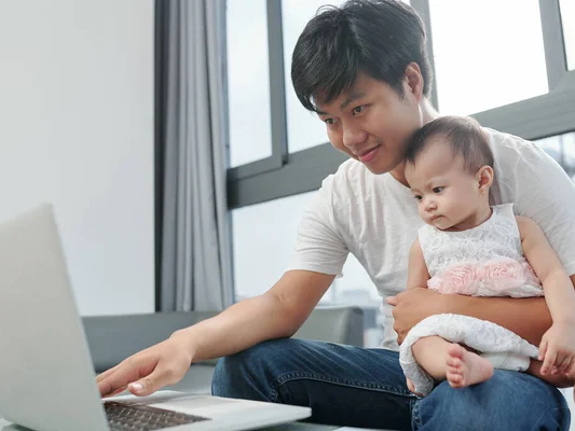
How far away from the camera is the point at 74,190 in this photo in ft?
9.11

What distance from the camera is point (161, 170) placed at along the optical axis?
3245mm

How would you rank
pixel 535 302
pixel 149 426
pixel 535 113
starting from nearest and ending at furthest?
pixel 149 426, pixel 535 302, pixel 535 113

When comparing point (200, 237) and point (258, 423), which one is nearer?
point (258, 423)

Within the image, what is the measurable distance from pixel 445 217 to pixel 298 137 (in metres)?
1.79

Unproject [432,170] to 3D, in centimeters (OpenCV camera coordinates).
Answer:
(26, -8, 110)

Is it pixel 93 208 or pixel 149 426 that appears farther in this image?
pixel 93 208

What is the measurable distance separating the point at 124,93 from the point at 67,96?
0.30 m

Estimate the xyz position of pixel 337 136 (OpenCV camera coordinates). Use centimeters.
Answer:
(10, -16, 124)

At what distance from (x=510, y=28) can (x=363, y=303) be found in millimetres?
1187

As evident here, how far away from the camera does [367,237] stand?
1.29 metres

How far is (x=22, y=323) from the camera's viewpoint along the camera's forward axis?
0.72 metres

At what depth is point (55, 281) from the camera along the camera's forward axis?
0.62 m

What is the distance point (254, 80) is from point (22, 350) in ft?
8.32

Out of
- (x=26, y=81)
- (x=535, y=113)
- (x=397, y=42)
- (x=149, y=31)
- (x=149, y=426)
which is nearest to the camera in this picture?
(x=149, y=426)

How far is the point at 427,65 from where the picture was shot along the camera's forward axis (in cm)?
126

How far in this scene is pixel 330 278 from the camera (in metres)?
1.33

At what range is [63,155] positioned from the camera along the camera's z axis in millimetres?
2750

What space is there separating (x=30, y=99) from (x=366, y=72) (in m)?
2.01

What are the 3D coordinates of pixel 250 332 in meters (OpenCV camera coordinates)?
(-0.07, 0.23, 1.18)

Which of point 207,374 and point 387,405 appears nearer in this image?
point 387,405

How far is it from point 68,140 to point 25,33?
501mm

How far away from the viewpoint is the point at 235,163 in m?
3.14
